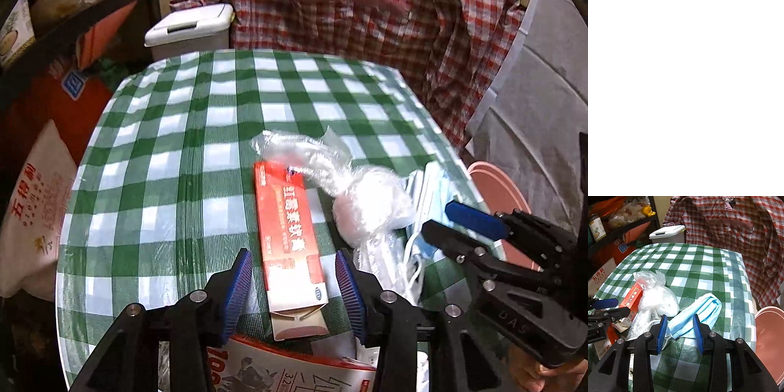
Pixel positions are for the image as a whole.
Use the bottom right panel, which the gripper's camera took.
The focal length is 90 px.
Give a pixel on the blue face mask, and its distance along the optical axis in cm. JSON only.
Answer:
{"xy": [706, 309], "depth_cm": 13.8}

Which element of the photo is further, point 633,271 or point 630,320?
point 633,271

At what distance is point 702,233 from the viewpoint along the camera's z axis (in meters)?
0.570

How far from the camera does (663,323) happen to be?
0.098m

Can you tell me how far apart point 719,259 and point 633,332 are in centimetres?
29.1

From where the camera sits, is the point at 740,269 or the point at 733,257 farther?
the point at 733,257

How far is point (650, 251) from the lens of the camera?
34.0 cm

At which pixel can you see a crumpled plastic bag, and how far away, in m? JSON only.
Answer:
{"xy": [657, 297], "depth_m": 0.142}

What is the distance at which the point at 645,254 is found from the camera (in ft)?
1.087

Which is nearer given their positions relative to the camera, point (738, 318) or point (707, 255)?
point (738, 318)

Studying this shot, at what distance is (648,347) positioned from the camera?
61 millimetres

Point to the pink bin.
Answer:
(774, 340)

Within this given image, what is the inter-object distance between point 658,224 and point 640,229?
7.40 inches

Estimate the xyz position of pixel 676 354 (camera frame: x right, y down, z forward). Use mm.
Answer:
(-13, 93, 120)

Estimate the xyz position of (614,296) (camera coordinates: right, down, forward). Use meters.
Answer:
(-0.198, 0.006, 0.202)

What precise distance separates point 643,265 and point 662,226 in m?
0.554

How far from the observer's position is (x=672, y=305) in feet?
0.471

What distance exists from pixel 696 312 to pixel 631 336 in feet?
0.373

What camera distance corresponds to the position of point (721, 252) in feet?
0.962

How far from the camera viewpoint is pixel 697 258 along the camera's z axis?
0.271 meters
